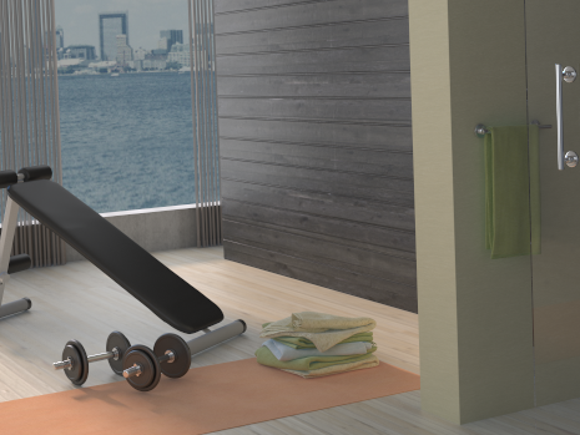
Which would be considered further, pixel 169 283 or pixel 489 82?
pixel 169 283

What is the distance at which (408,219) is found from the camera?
529 centimetres

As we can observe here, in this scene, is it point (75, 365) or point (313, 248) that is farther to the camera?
point (313, 248)

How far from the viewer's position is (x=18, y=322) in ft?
17.4

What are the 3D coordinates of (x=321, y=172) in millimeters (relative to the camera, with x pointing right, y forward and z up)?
(162, 5880, 239)

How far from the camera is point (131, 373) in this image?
4.05 metres

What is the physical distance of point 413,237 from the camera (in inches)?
208

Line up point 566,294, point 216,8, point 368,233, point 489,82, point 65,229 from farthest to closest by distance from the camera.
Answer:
point 216,8 > point 368,233 > point 65,229 > point 489,82 > point 566,294

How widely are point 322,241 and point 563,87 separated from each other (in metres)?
2.84

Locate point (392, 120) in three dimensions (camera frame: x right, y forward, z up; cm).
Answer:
(48, 531, 46)

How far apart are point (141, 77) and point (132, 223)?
2908cm

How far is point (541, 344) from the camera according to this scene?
3413mm

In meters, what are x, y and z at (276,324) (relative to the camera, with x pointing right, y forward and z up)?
(-0.06, 4.46, -0.42)

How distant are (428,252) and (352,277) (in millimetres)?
1978

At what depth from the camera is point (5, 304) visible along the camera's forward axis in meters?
5.41

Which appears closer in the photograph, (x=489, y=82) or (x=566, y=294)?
(x=566, y=294)

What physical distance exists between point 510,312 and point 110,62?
32.8 m

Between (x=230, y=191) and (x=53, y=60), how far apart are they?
1356 millimetres

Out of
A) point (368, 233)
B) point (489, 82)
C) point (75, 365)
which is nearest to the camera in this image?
point (489, 82)

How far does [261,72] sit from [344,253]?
1219 mm

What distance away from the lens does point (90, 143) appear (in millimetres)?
35830

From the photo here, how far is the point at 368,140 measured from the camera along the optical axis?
5.49m

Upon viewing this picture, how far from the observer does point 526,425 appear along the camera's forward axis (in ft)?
12.2
